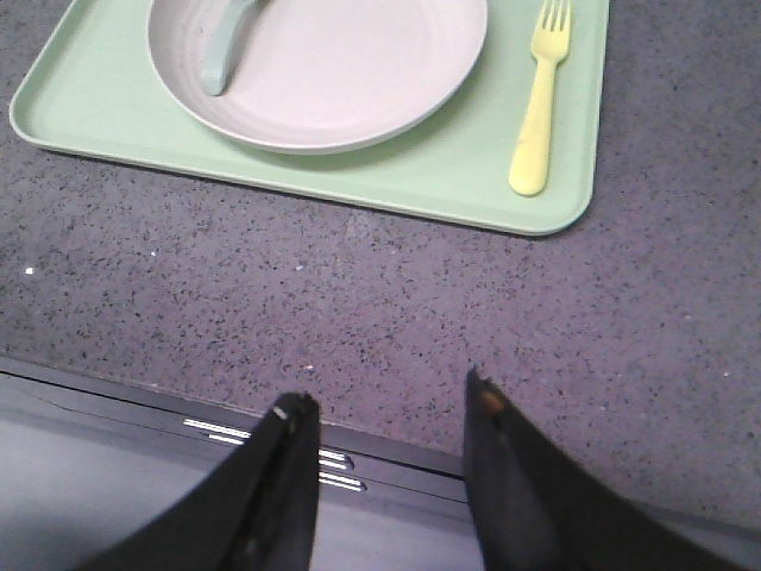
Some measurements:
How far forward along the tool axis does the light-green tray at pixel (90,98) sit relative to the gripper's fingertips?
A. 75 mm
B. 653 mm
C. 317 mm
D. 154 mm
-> C
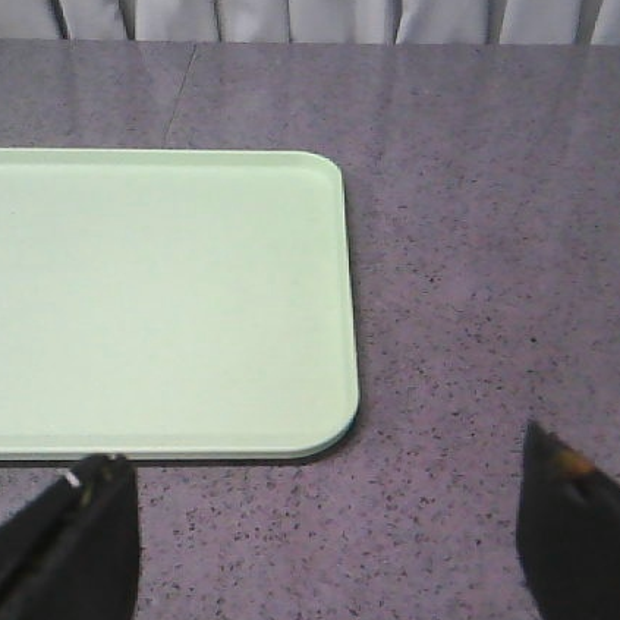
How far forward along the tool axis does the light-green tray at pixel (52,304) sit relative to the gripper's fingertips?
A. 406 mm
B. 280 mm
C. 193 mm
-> B
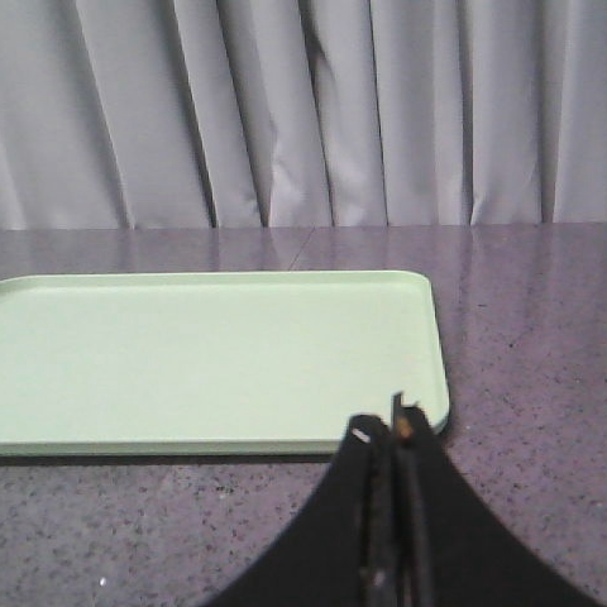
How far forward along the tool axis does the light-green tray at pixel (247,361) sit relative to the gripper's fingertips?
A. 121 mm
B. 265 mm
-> B
